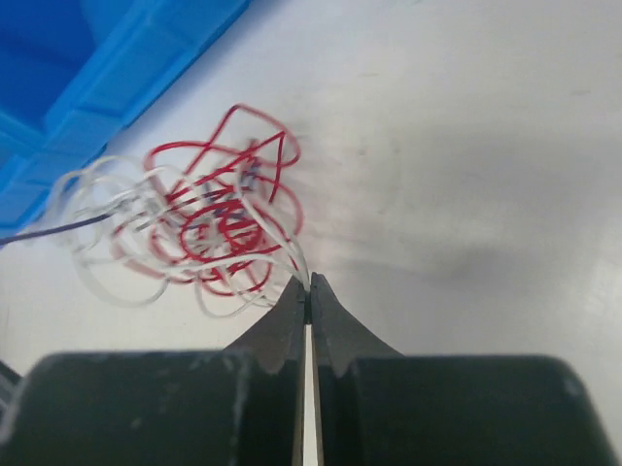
Q: Depth estimate for the surface at (244, 24), please. I need it in centimeters.
A: 21.5 cm.
Q: At what distance from the camera does the surface at (423, 362) appear (centimeters)?
A: 3.3 cm.
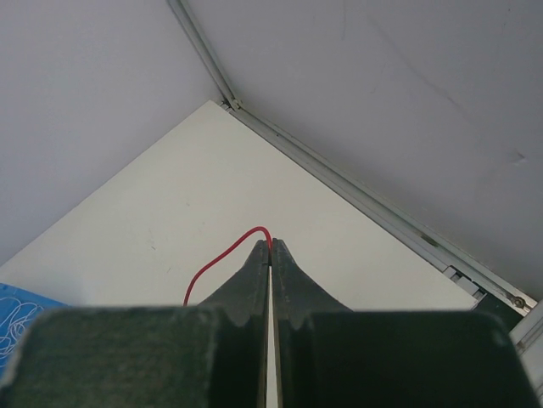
Q: Depth estimate for the surface at (470, 230), please. I need it in centimeters.
A: 39.0 cm.
Q: At what distance from the camera does the surface at (474, 297) appear (centimeters)?
A: 37.4 cm.
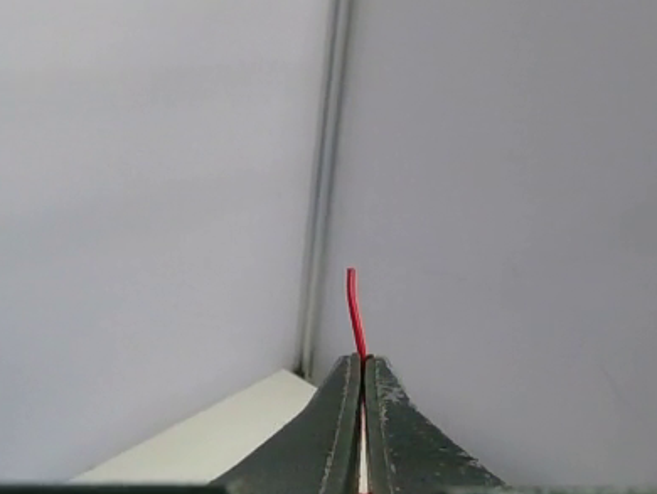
Q: Depth estimate for the surface at (236, 412), please. I need it in centimeters.
A: 110.8 cm.
Q: At what distance from the camera does the surface at (504, 300) appear (centimeters)?
A: 96.6 cm.
